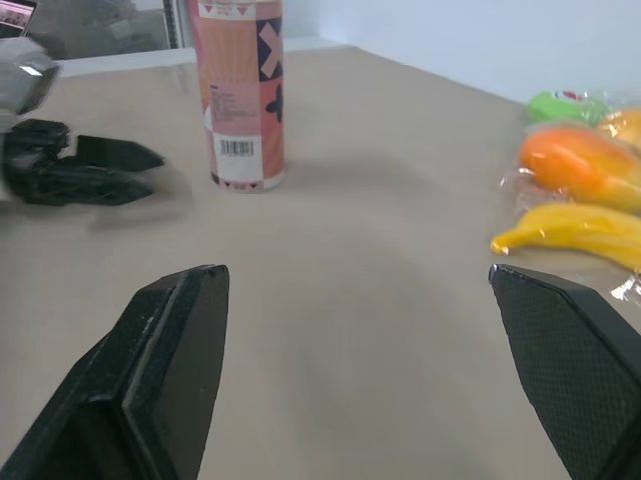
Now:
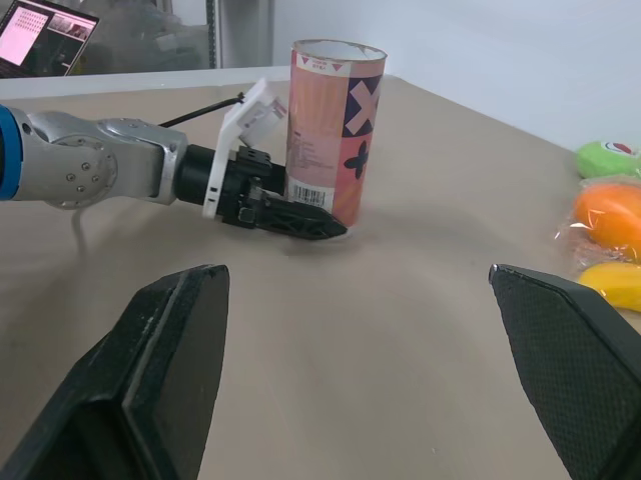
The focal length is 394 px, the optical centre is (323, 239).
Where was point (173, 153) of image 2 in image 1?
moved
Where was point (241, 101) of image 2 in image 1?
moved
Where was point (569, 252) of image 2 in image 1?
[513, 198]
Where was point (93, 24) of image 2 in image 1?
[31, 9]
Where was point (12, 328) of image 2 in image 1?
out of view
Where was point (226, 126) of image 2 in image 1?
moved
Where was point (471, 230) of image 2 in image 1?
[413, 183]
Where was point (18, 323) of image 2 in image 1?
out of view
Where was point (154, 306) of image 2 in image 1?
on the gripper
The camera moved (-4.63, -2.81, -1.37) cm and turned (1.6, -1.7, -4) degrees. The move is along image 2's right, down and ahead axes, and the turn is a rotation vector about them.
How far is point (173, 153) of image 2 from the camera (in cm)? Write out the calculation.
In image 1: it moved, so can't triangulate
Estimated depth ≈ 30.9 cm
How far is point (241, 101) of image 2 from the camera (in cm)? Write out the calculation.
In image 1: it moved, so can't triangulate
Estimated depth ≈ 30.7 cm
